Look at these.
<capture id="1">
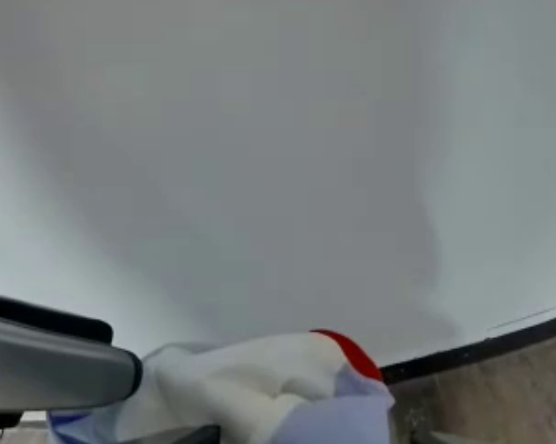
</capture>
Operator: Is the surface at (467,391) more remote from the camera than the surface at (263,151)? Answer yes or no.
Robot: Yes.
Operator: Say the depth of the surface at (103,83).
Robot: 223 millimetres.
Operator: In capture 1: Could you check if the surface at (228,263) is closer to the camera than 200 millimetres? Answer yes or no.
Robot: No.
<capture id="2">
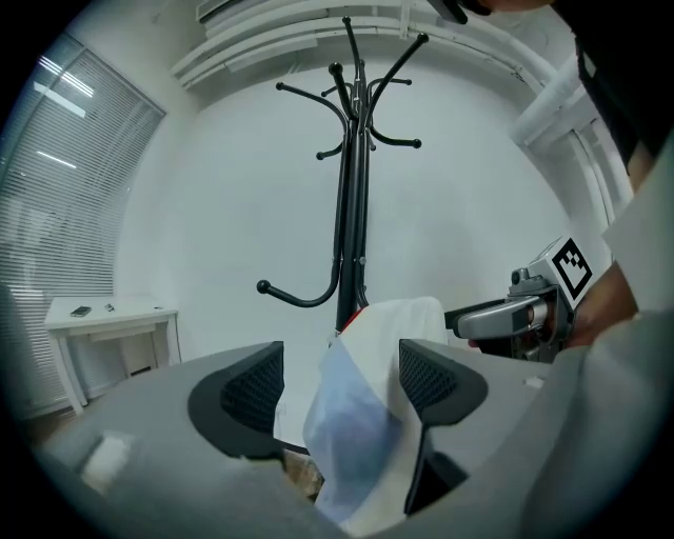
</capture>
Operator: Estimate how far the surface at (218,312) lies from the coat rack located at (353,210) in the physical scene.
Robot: 846 millimetres.
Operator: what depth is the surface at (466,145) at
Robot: 594 millimetres.
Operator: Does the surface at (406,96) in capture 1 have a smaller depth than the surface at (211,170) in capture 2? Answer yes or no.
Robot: Yes.
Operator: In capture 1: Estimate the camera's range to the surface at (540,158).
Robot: 226 millimetres.
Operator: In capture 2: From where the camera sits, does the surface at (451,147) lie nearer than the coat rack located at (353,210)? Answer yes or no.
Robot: No.
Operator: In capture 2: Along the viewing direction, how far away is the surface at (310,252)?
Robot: 640 millimetres.
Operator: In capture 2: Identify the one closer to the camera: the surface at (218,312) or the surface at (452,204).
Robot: The surface at (452,204).
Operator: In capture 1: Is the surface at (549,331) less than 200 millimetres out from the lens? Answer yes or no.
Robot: No.
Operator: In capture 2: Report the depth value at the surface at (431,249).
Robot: 587 millimetres.
